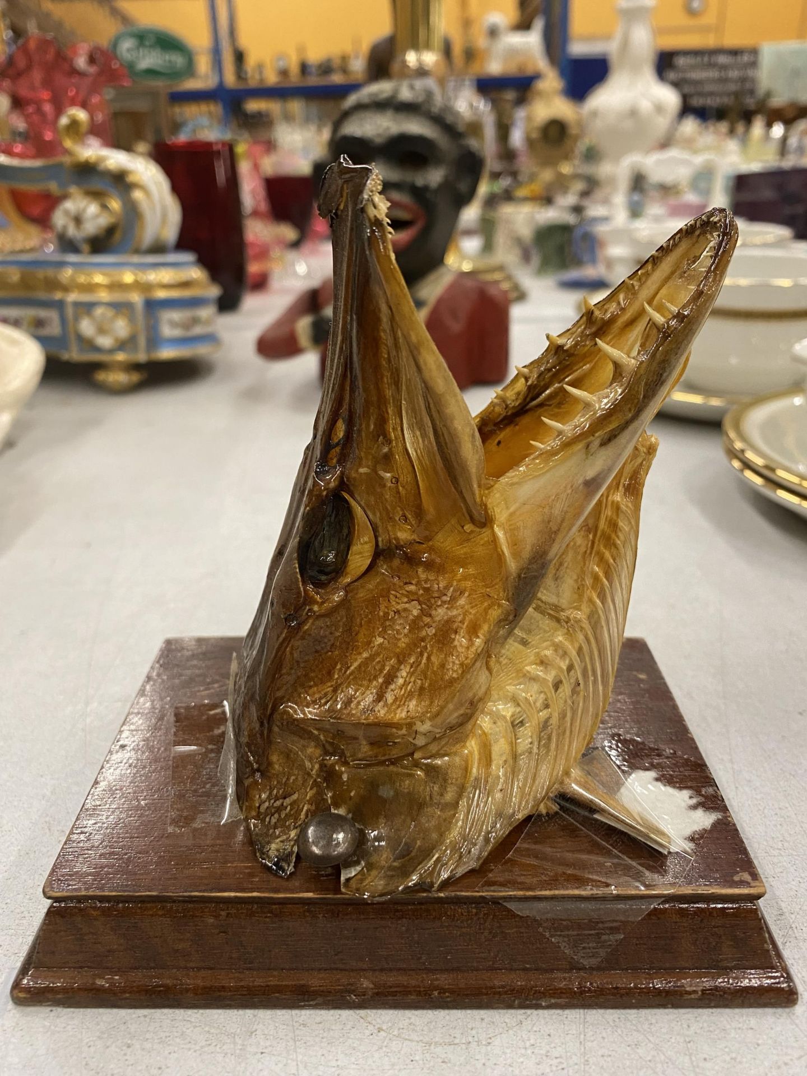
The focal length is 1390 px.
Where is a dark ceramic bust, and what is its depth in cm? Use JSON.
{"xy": [418, 227], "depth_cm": 70.6}
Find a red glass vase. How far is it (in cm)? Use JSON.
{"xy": [208, 209], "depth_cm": 91.2}
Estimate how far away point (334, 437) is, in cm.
38.8
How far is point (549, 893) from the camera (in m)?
0.399
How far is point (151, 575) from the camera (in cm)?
57.6
